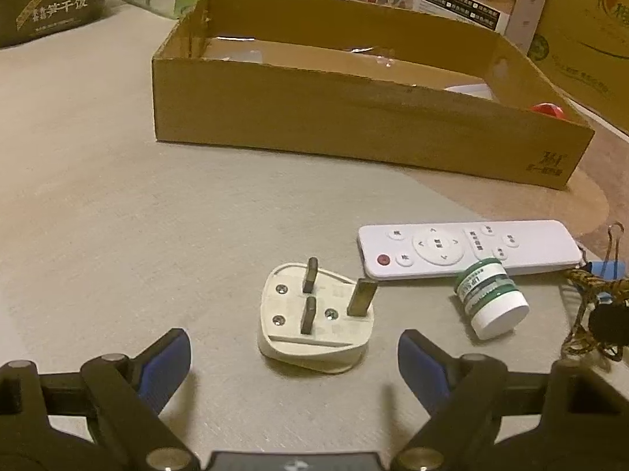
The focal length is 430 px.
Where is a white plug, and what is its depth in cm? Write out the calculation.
Location: (314, 315)
Edge pixels: (261, 299), (372, 330)
Apparent span = √((372 − 261)² + (330 − 299)²) = 115 px
True span ≈ 5.0 cm
Depth = focal length × true span / apparent span = 430 × 5.0 / 115 = 18.7 cm
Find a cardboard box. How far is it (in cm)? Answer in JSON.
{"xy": [257, 67], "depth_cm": 25.1}
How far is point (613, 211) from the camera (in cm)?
31.9
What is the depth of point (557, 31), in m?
0.47
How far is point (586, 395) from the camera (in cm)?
7.4
